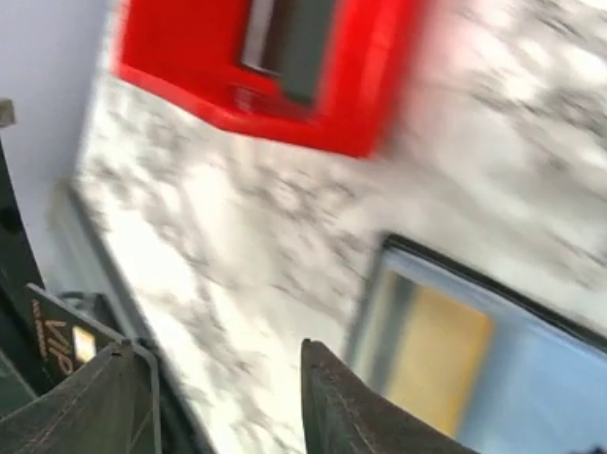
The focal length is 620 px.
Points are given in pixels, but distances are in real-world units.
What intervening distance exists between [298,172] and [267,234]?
4.7 cm

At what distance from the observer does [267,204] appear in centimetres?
38.3

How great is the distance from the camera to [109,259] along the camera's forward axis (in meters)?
0.592

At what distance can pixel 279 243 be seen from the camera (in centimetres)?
37.2

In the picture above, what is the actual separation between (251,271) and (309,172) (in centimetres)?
8.2

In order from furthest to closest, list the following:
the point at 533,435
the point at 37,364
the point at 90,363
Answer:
the point at 533,435, the point at 37,364, the point at 90,363

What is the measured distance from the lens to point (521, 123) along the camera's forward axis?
25.0cm

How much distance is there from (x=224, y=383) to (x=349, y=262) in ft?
0.505

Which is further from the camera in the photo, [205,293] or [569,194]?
[205,293]

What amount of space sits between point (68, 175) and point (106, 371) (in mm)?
666

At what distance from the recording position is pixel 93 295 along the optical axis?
24.14 inches

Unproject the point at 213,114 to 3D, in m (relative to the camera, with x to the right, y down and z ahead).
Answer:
(-0.041, -0.050, 0.280)

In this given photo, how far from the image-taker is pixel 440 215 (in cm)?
27.9

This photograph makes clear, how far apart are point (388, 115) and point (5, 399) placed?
20.9 centimetres

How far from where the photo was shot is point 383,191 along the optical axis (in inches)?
12.03

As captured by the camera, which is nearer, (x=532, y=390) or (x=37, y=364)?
(x=37, y=364)

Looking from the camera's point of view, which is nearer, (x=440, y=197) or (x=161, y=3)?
(x=440, y=197)

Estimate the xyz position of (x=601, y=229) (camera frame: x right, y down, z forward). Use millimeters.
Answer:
(103, 1, 225)

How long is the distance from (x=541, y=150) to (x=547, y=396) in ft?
0.298

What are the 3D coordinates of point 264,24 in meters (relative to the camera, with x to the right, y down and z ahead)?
(-0.024, -0.120, 0.375)

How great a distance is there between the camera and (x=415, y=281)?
0.269m

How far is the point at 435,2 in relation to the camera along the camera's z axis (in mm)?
284

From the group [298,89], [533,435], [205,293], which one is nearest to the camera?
[533,435]
